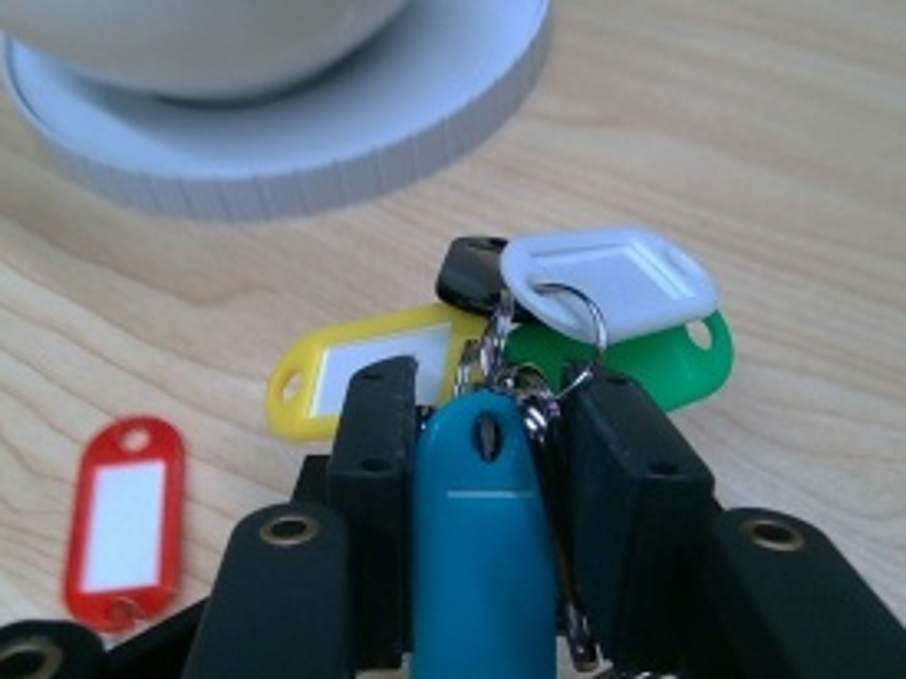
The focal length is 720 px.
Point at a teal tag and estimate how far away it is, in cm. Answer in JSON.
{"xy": [482, 578], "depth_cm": 8.3}
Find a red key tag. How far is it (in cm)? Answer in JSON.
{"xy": [126, 515], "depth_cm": 14.4}
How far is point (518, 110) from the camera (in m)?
0.20
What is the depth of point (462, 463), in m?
0.09
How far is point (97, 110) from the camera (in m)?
0.20
